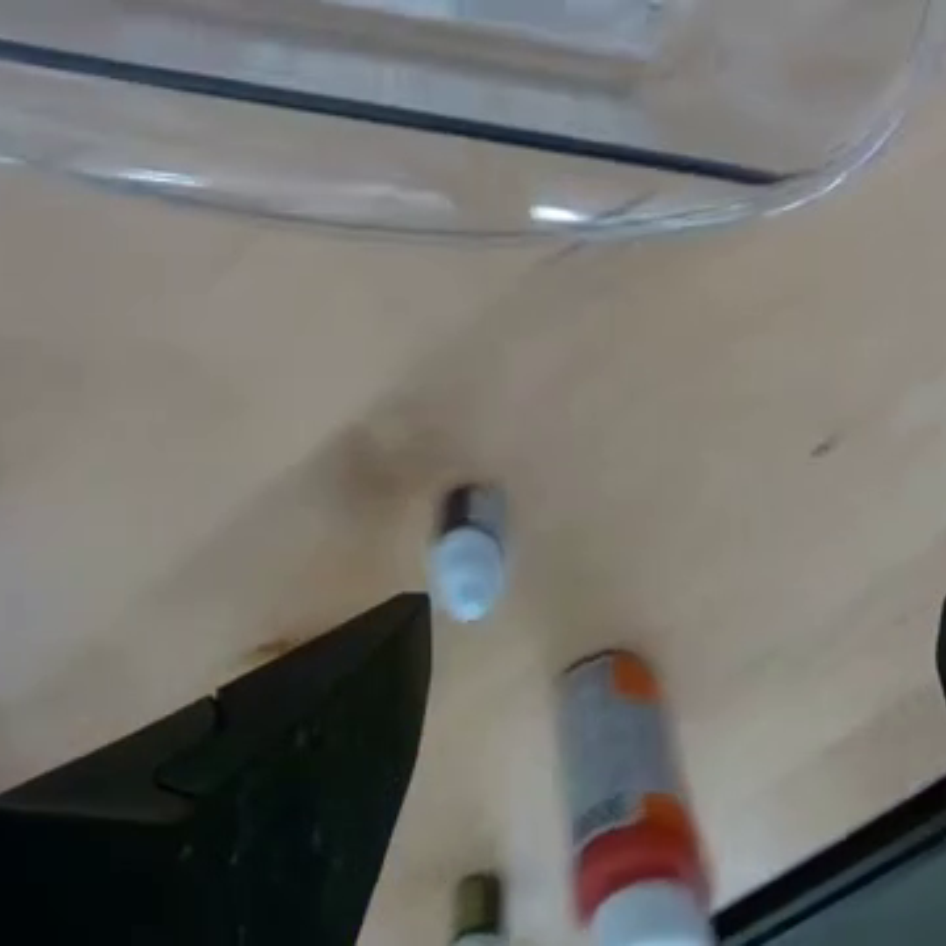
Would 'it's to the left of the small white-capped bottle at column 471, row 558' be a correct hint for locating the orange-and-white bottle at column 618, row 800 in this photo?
No.
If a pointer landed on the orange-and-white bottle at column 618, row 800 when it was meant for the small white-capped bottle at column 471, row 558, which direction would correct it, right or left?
Left.
